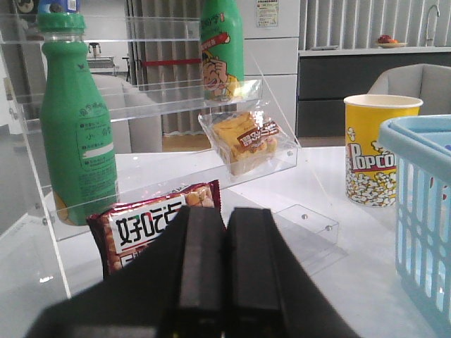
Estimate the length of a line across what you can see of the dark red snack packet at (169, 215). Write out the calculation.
Actual size ≈ 13.9 cm
Edges: (97, 246), (219, 195)
Apparent size = √((219 - 97)² + (246 - 195)²) = 132 px
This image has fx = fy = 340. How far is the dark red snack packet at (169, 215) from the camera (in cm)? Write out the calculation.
Depth = focal length × actual size / apparent size = 340 × 13.9 / 132 = 35.8 cm
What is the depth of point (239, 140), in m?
0.462
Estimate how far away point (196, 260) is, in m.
0.086
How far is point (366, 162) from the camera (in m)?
0.579
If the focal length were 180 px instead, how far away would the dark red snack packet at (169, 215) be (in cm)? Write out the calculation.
Depth = focal length × actual size / apparent size = 180 × 13.9 / 132 = 19.0 cm
